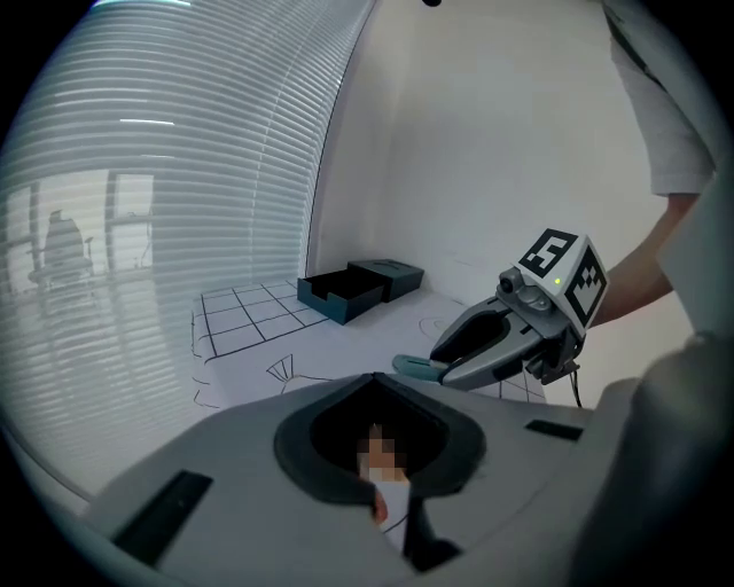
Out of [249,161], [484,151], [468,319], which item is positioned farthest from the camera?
[484,151]

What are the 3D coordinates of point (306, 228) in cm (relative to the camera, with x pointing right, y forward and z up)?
(-17.4, 46.4, 18.1)

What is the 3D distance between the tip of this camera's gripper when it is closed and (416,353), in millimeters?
173

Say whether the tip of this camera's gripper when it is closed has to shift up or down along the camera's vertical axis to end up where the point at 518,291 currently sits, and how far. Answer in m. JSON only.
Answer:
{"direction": "up", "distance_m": 0.053}

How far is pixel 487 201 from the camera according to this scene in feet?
1.414

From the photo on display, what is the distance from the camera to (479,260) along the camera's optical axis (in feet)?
1.579

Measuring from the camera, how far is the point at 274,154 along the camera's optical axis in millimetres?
323

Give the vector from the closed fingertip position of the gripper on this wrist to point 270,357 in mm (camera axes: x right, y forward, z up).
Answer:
(-131, 83, -29)

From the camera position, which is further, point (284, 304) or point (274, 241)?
point (274, 241)

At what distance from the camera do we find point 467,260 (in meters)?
0.503

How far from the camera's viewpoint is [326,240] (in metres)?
0.512

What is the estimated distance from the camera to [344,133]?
0.408m

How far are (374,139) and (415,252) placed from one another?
441 mm

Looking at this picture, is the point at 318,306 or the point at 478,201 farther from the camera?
the point at 478,201

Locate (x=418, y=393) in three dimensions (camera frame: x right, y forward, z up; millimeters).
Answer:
(23, 70, -46)

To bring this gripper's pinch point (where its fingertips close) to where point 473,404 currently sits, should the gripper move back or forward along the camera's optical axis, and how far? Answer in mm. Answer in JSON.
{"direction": "back", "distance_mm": 55}

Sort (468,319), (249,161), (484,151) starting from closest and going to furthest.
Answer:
(468,319)
(249,161)
(484,151)

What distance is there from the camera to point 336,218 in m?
0.514

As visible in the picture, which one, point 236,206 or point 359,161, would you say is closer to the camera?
point 236,206

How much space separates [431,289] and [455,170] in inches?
16.30

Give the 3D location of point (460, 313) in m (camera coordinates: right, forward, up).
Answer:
(0.258, 0.447, -0.061)

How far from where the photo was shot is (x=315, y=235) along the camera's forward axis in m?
0.481

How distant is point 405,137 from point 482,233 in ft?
1.518

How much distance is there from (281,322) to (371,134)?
0.654m

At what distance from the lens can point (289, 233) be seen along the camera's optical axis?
0.441m

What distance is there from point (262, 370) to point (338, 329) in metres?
0.138

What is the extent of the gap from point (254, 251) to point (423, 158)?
61.9 centimetres
